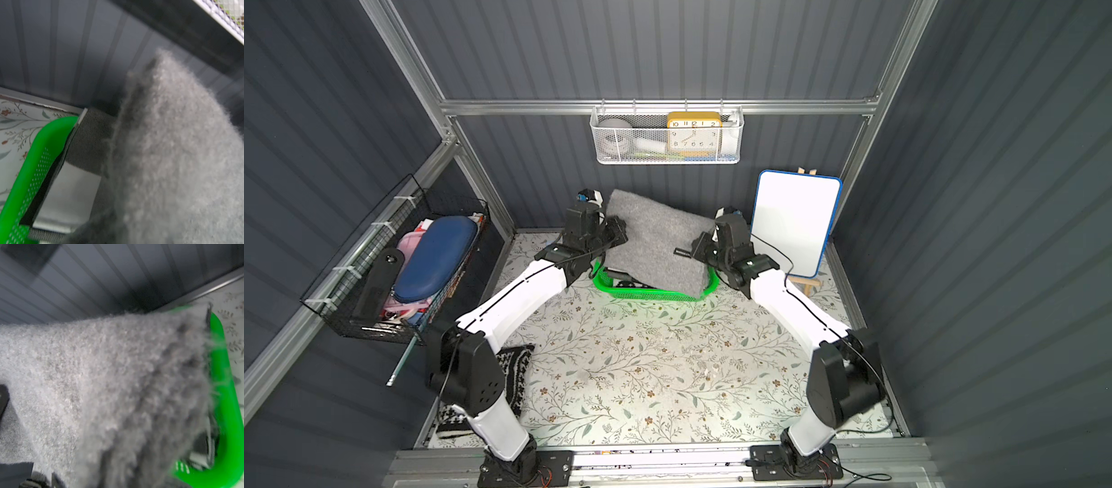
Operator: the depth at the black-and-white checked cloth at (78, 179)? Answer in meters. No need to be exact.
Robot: 0.25 m
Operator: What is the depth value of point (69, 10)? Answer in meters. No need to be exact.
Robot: 0.25 m
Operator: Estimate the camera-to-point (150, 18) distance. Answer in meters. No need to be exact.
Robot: 0.25 m
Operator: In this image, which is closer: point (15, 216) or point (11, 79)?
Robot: point (15, 216)
